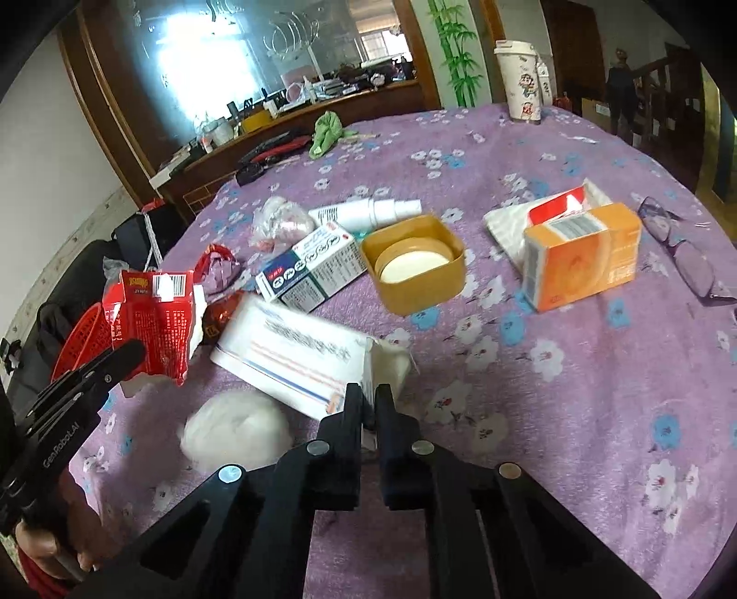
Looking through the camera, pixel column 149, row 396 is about 8 in away.
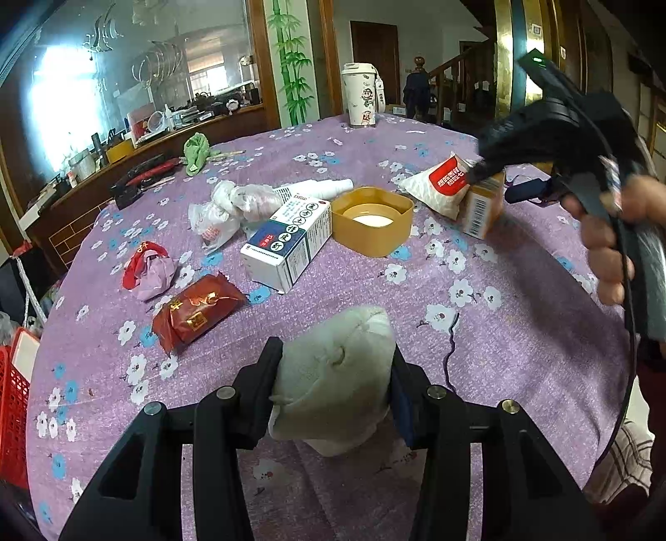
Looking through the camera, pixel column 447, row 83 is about 90 in away.
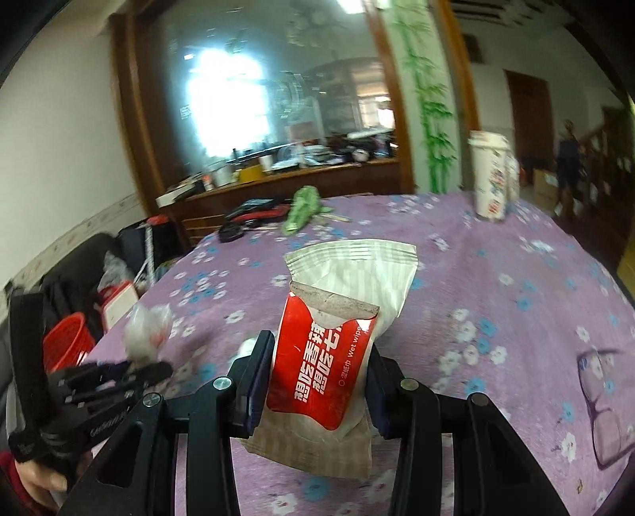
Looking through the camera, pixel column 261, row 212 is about 24 in away.
